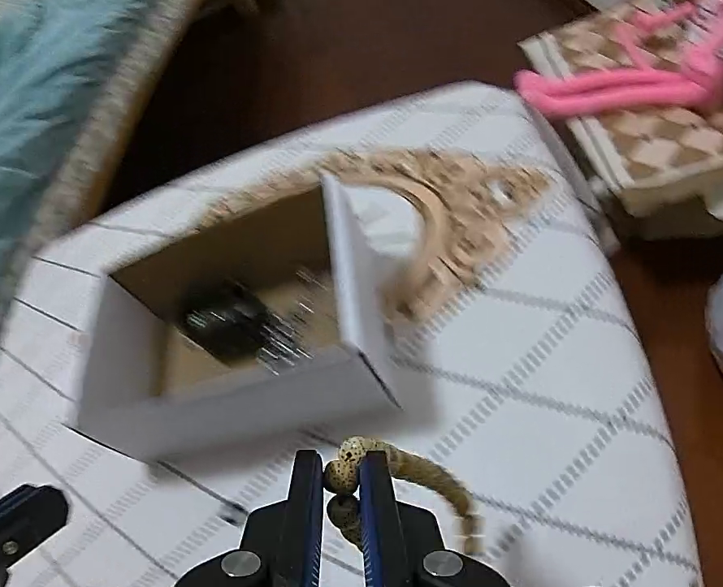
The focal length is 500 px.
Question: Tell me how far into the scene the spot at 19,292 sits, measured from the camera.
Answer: It's 49 cm away.

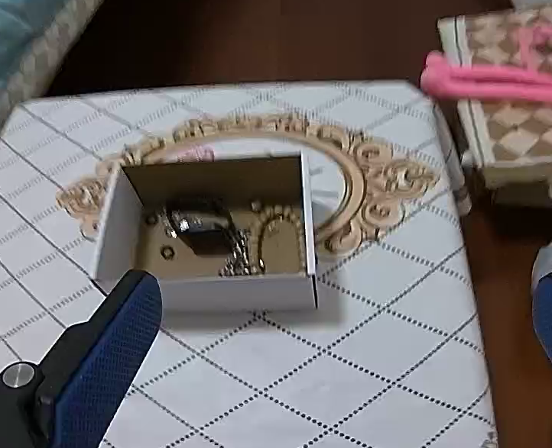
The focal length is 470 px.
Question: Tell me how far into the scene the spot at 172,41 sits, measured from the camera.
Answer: It's 137 cm away.

